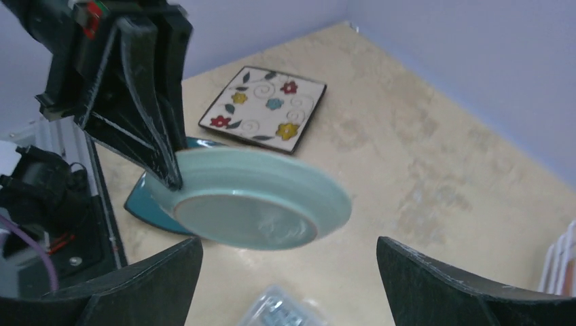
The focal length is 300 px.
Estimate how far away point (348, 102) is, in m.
0.653
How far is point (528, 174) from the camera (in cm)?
53.1
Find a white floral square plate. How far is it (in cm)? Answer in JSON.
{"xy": [261, 111], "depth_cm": 62.4}
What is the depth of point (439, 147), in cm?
57.3
